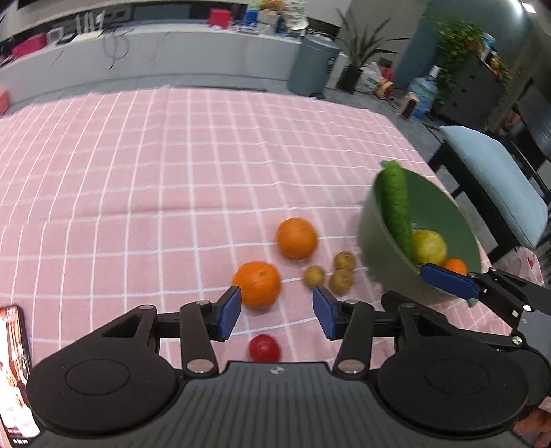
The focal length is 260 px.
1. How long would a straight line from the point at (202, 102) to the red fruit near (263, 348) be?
approx 17.3 inches
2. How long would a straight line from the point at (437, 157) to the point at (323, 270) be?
approx 26.9 inches
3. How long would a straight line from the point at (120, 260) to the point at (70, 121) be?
approx 13.0 inches
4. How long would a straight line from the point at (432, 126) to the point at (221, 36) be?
approx 80.8 inches
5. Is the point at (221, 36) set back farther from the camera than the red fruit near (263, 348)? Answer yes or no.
Yes
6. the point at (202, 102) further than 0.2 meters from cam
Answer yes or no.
Yes
